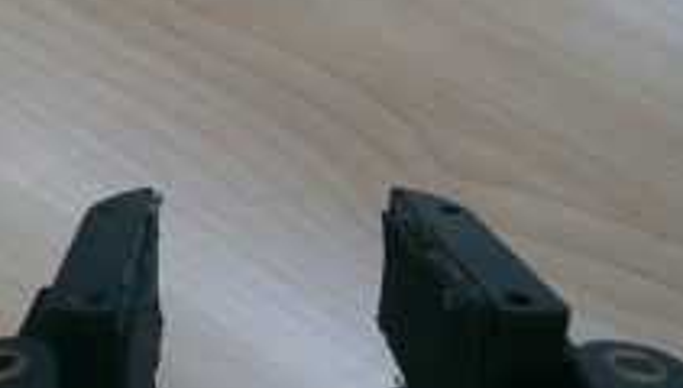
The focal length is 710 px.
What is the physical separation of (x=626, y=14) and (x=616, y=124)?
0.045m

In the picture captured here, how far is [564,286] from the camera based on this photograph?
19.5cm

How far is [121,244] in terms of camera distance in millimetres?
85

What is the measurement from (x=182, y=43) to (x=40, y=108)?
0.161 ft

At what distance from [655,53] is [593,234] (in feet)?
0.233

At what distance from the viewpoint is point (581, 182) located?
0.211m

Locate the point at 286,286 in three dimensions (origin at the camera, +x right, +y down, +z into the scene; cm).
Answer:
(-1.5, 2.4, 18.3)

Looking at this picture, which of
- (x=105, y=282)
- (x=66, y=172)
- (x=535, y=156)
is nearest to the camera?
(x=105, y=282)

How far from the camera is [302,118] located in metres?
0.210

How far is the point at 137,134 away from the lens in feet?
0.659

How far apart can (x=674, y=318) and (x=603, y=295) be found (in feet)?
0.057

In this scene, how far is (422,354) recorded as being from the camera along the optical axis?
0.090 m

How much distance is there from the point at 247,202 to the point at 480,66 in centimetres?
8.6

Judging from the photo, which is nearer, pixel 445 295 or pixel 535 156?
pixel 445 295

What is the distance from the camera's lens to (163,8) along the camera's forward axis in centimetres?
22.6

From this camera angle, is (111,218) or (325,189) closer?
(111,218)

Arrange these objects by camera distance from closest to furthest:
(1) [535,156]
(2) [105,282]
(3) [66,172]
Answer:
(2) [105,282] → (3) [66,172] → (1) [535,156]

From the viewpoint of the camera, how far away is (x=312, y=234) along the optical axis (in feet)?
0.629

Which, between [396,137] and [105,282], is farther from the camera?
[396,137]

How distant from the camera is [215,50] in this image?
219mm

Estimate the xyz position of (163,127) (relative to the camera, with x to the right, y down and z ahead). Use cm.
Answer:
(-5.3, -2.0, 20.3)

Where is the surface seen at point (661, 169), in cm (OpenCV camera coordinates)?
(8.8, -0.7, 21.7)

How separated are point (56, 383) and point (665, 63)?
0.222 m
